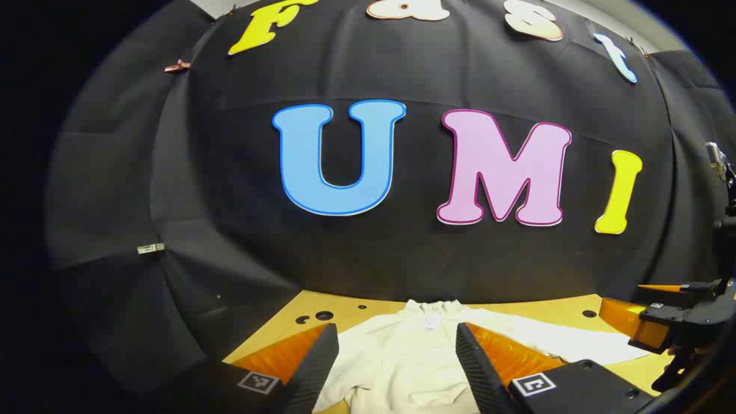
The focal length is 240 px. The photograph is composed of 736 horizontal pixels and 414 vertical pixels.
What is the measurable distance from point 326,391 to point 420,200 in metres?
0.549

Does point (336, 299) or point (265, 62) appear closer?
point (265, 62)

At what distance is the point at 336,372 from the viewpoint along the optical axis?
1.299ft

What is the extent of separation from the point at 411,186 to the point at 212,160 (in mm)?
625

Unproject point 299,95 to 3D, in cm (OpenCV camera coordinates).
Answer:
(-18.9, -33.4, 55.5)

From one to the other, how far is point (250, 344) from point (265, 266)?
12.13 inches

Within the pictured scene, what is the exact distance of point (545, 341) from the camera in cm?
39.3

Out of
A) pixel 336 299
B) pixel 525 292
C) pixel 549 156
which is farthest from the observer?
pixel 336 299

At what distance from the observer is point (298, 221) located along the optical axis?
0.661 metres

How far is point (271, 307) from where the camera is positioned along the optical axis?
2.427 ft

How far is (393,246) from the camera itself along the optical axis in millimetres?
646

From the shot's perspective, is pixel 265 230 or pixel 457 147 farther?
pixel 265 230

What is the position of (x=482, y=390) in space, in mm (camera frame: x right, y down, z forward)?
(49, 96, 69)

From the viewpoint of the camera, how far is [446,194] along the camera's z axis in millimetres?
569

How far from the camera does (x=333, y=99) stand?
21.52 inches

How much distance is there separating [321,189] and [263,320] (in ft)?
1.804

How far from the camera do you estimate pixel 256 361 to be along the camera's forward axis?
89mm

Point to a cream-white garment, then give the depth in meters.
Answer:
(401, 365), 0.424 meters
